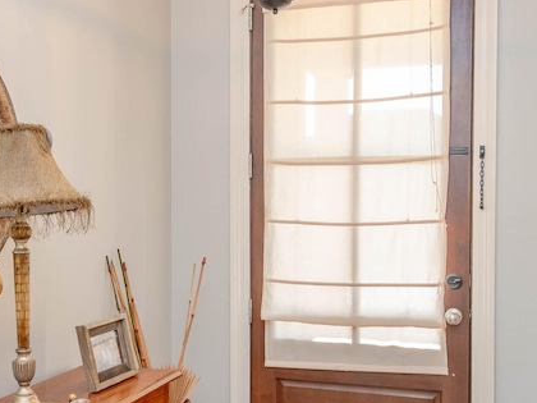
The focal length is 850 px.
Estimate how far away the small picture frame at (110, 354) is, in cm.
250.0
